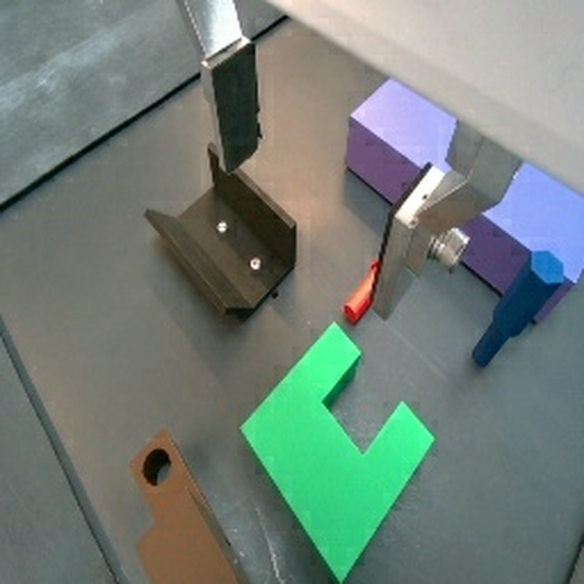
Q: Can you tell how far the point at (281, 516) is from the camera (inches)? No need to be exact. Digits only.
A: 10
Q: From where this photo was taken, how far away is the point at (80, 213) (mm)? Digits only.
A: 388
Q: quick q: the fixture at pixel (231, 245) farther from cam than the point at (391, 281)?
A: yes
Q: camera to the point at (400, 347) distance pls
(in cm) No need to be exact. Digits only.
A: 32
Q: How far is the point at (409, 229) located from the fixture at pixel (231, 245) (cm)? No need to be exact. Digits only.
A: 27
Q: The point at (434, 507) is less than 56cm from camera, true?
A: yes
